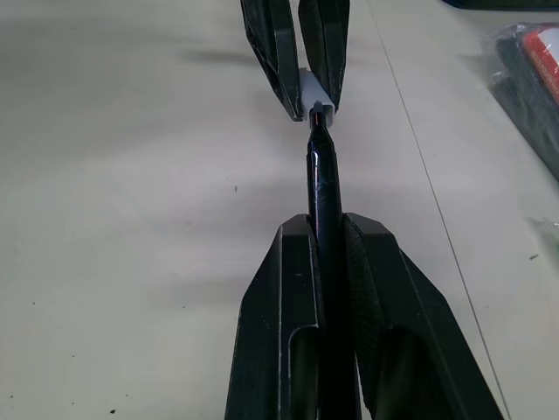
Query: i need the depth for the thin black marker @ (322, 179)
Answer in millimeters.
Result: 98 mm
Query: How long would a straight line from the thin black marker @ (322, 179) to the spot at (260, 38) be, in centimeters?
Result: 6.3 cm
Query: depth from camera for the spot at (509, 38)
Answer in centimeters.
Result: 28.9 cm
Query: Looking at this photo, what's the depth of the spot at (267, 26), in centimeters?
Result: 12.2 cm
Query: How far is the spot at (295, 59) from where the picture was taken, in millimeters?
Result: 124 mm
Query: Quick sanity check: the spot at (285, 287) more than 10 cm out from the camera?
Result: no
